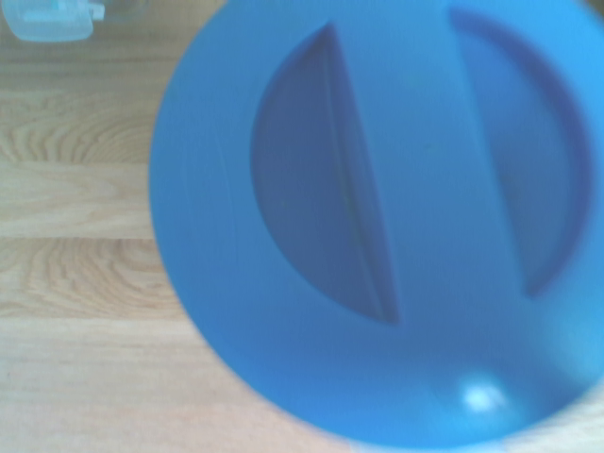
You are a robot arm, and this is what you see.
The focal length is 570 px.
* **pixel x=44, y=411 distance to camera:** 35 cm.
* **pixel x=103, y=128 distance to camera:** 39 cm.
* **pixel x=259, y=404 distance to camera:** 36 cm.
* **pixel x=139, y=40 distance to camera:** 40 cm.
* **pixel x=146, y=157 distance to camera:** 38 cm.
* **pixel x=155, y=401 distance to camera:** 36 cm.
* **pixel x=192, y=437 camera range:** 35 cm.
* **distance between pixel x=192, y=437 and pixel x=146, y=157:** 18 cm.
